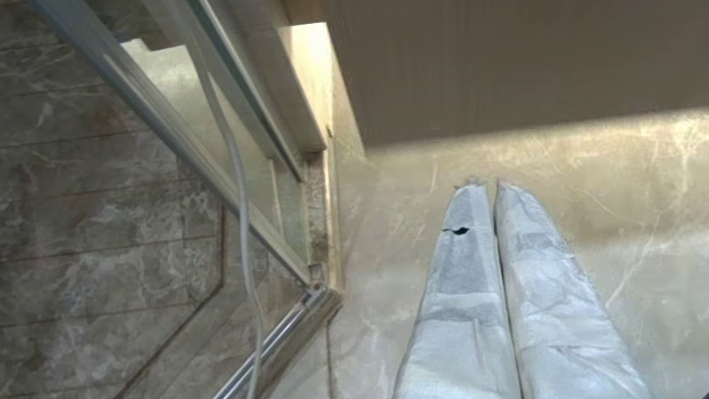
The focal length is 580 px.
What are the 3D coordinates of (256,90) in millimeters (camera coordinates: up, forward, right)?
(97, 541, -88)

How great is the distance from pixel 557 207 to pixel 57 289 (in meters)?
0.58

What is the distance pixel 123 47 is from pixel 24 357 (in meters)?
0.49

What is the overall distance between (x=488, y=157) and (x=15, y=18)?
66.4 cm

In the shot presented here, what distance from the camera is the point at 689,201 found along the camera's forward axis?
658 mm

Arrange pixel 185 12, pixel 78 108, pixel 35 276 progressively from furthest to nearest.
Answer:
1. pixel 78 108
2. pixel 35 276
3. pixel 185 12

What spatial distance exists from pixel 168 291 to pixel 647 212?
0.57 m

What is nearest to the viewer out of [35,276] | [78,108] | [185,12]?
[185,12]

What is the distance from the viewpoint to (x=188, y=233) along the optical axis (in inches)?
27.48

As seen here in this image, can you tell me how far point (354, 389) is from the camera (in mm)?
620

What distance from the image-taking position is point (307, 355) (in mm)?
639

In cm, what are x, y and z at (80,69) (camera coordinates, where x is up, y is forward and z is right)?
(15.2, 73.7, -32.0)

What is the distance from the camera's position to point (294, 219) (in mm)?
648

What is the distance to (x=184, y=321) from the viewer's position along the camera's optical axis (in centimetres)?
64.7

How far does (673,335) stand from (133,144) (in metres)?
0.69

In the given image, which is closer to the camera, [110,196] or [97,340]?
[97,340]

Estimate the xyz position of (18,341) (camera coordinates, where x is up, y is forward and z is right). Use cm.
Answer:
(-15.5, 66.2, -35.8)

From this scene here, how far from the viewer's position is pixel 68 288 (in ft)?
2.24

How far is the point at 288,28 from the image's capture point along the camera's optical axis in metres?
0.56

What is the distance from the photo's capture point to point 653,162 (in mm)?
687

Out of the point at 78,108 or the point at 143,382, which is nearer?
the point at 143,382

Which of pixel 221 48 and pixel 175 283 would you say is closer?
pixel 221 48

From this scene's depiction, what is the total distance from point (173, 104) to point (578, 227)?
1.642 feet
